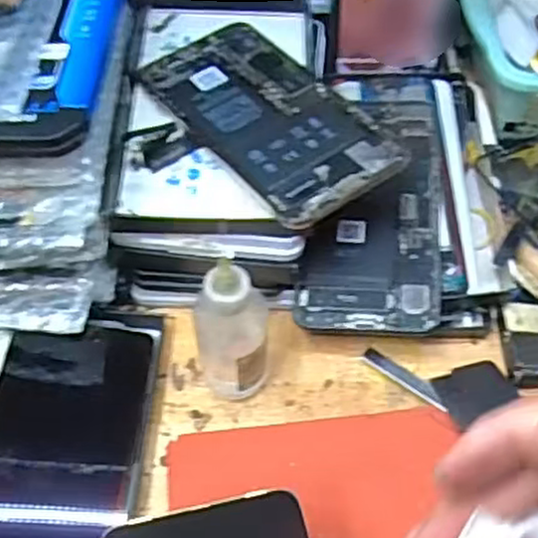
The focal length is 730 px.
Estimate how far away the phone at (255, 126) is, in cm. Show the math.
Edges: (188, 44), (356, 197)
Real span across the view ≈ 11.9 cm
Span in pixels = √((356 - 188)² + (197 - 44)²) = 227 px
Distance = focal length · real span / span in pixels = 730 · 11.9 / 227 = 38.3 cm
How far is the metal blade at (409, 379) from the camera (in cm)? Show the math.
Edges: (362, 356), (446, 409)
Real span across the view ≈ 5.3 cm
Span in pixels = √((446 - 362)² + (409 - 356)²) = 99 px
Distance = focal length · real span / span in pixels = 730 · 5.3 / 99 = 39.1 cm
